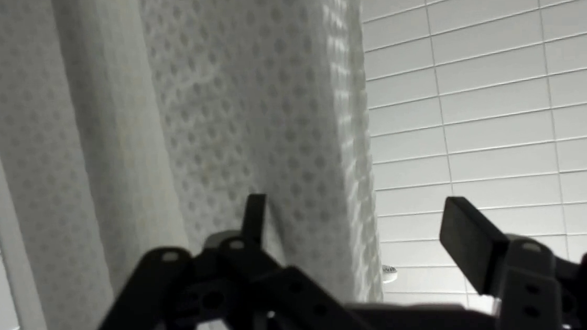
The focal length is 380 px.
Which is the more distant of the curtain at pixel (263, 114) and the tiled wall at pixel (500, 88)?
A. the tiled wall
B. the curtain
A
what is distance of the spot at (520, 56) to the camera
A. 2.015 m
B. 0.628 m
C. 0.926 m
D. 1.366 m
C
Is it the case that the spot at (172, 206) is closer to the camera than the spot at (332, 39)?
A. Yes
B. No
B
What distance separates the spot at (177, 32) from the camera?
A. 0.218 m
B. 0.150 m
B
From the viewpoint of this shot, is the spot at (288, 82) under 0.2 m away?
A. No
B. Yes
B
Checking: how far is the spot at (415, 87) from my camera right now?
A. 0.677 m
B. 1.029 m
B
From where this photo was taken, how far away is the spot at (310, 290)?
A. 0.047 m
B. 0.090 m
B
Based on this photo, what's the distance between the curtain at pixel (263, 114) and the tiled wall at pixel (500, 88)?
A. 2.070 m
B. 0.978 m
B
